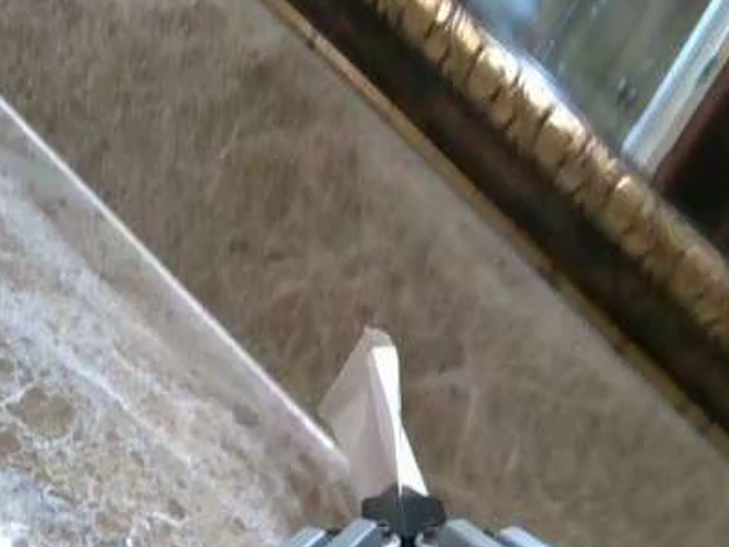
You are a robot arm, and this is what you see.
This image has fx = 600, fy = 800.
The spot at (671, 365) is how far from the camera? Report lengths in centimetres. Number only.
29.5
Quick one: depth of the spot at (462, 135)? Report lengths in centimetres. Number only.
30.2
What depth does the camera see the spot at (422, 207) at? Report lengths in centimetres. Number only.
31.3
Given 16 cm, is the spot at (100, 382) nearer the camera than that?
No.
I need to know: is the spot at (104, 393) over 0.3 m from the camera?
No.
